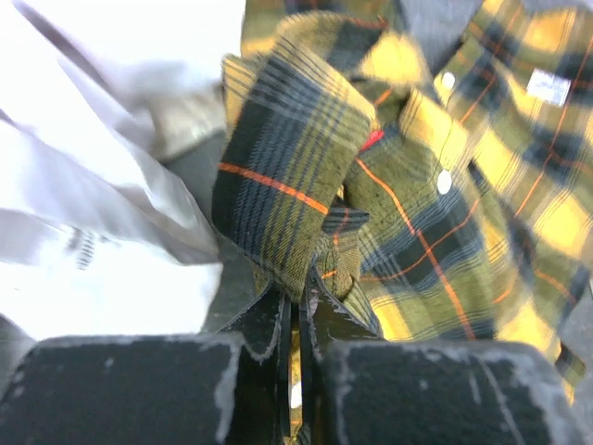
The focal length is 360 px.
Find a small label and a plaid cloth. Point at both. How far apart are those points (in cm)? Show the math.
Small label: pixel (547, 87), depth ≈ 40.5 cm
Plaid cloth: pixel (473, 252), depth ≈ 25.2 cm
Offset across the image ≈ 23.5 cm
Depth offset = 40.5 - 25.2 = 15.3 cm
Total distance = sqrt(offset across the image^2 + depth offset^2) = sqrt(23.5^2 + 15.3^2) = 28.0 cm
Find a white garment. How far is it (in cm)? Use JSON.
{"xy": [109, 252], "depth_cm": 21.3}
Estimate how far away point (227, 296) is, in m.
0.311
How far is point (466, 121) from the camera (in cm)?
34.1
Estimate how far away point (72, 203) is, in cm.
17.3
